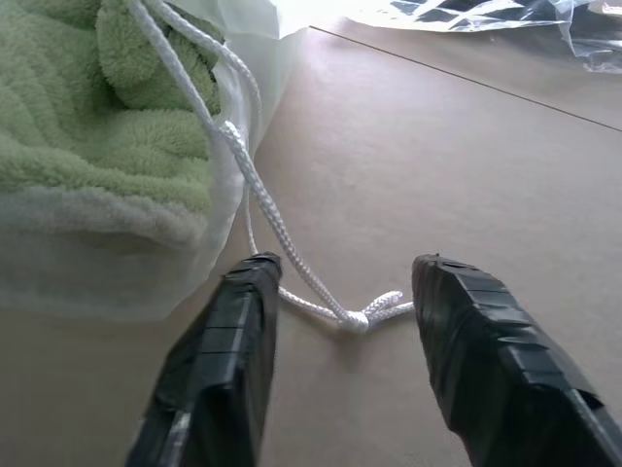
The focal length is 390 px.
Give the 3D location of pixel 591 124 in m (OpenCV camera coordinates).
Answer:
(0.193, -0.074, 0.255)

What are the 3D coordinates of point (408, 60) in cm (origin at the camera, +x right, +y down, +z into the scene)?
(7.7, -12.8, 28.2)

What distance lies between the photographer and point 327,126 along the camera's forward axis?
234mm

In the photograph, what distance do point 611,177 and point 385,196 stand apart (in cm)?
14.2

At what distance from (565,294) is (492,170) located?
0.081m

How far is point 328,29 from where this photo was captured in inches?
11.65

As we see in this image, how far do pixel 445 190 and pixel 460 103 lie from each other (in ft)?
0.280

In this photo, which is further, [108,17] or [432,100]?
[432,100]

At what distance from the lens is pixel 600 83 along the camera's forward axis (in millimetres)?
281

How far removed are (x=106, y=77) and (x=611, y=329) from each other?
0.718ft

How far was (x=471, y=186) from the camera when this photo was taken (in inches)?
8.37

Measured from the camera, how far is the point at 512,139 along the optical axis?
0.789ft

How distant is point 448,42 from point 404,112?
0.099 metres

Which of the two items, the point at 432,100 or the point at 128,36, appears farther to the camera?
the point at 432,100

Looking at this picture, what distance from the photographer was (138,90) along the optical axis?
122mm

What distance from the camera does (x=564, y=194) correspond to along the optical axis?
21.4 cm

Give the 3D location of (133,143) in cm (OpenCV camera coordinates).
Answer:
(-5.1, -2.7, 11.5)

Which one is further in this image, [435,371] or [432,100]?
[432,100]

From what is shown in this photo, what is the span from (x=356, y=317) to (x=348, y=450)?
4.5 cm

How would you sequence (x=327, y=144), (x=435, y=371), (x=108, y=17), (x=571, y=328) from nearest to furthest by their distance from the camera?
(x=435, y=371), (x=108, y=17), (x=571, y=328), (x=327, y=144)

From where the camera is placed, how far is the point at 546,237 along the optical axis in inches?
7.61

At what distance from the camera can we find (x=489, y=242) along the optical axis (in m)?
0.189

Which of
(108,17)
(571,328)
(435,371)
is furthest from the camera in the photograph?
(571,328)
